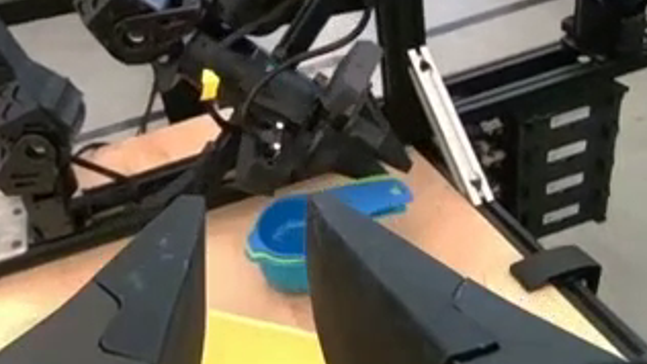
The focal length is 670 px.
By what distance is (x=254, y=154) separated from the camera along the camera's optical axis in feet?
1.668

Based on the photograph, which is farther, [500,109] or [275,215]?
[500,109]

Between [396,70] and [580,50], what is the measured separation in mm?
243

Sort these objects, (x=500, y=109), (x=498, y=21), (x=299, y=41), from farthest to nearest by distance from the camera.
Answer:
(x=498, y=21)
(x=500, y=109)
(x=299, y=41)

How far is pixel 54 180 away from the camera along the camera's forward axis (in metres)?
0.584

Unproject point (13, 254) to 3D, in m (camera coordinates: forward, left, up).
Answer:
(0.597, 0.293, -0.071)

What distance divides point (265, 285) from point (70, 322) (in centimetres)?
50.7

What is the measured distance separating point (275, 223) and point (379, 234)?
46.9 centimetres

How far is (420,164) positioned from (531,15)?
2.317 metres

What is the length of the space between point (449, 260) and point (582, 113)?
29.9cm

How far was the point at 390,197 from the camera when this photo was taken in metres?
0.562

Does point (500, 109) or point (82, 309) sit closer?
point (82, 309)

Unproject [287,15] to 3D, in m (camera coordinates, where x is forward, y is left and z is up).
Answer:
(0.521, 0.029, 0.132)

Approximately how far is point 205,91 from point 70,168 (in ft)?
0.581

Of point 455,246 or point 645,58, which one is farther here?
point 645,58

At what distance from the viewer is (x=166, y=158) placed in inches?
28.57

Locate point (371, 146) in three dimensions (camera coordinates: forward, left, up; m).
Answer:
(0.547, -0.036, 0.029)

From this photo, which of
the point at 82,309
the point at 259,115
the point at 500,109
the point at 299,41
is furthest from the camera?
the point at 500,109

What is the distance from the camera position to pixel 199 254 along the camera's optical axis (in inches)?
3.41

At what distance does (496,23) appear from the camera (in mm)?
2769

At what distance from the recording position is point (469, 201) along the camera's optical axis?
0.621 m

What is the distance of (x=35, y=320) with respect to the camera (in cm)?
55.5

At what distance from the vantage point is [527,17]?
278.2 cm
